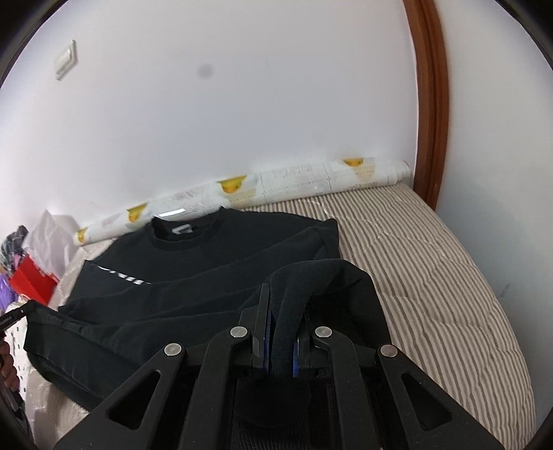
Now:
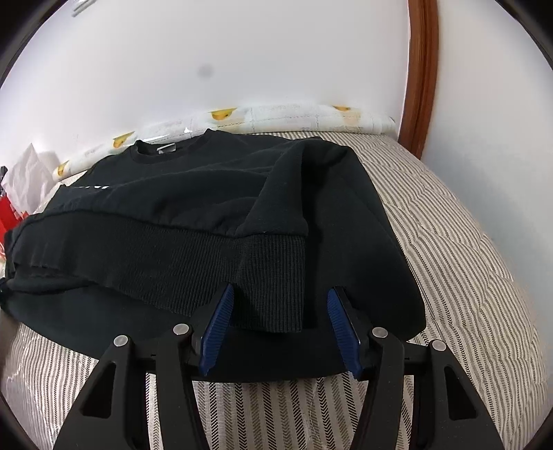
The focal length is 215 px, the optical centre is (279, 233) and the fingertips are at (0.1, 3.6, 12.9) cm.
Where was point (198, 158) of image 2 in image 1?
[214, 245]
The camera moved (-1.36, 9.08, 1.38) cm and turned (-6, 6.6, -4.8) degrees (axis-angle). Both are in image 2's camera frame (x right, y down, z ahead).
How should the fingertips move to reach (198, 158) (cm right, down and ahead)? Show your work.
In image 1: (214, 245)
Lens distortion: too large to triangulate
Depth by eye ≈ 29.0 cm
Right of the camera ≈ -12.0 cm
Down from the camera ≈ -11.3 cm
Offset = (right, down, depth) − fingertips = (-12.0, -11.3, 29.0) − (0.1, 3.6, 12.9) = (-12.1, -14.9, 16.1) cm
Would the fingertips close on that exact spot? no
